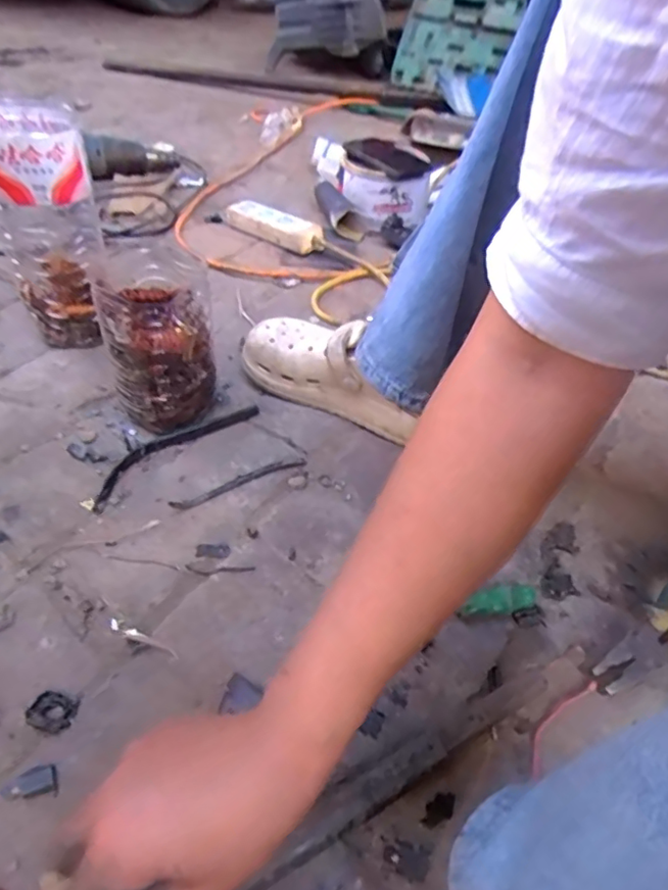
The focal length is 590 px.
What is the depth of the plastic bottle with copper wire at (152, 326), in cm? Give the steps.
Endpoints: (132, 241), (163, 434)
Physical size ≈ 19.2 cm
Size in pixels = √((163 − 132)² + (434 − 241)²) = 195 px
Distance = focal length × physical size ÷ size in pixels = 590 × 19.2 ÷ 195 = 58.1 cm
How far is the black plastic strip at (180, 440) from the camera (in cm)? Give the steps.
Endpoints: (91, 509), (256, 406)
Physical size ≈ 19.3 cm
Size in pixels = √((256 − 91)² + (509 − 406)²) = 195 px
Distance = focal length × physical size ÷ size in pixels = 590 × 19.3 ÷ 195 = 58.4 cm
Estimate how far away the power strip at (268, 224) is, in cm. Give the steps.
Endpoints: (225, 209), (323, 246)
Physical size ≈ 16.6 cm
Size in pixels = √((323 − 225)² + (246 − 209)²) = 105 px
Distance = focal length × physical size ÷ size in pixels = 590 × 16.6 ÷ 105 = 93.3 cm
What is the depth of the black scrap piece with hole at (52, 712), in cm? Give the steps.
Endpoints: (27, 708), (71, 725)
Physical size ≈ 3.2 cm
Size in pixels = √((71 − 27)² + (725 − 708)²) = 47 px
Distance = focal length × physical size ÷ size in pixels = 590 × 3.2 ÷ 47 = 40.2 cm
